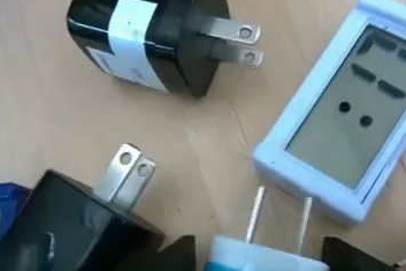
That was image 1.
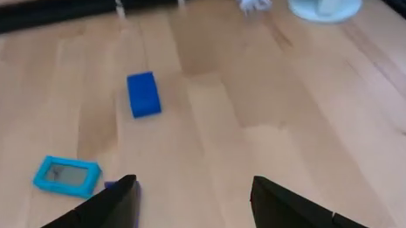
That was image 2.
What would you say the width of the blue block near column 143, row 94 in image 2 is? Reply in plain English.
3.7 centimeters, roughly.
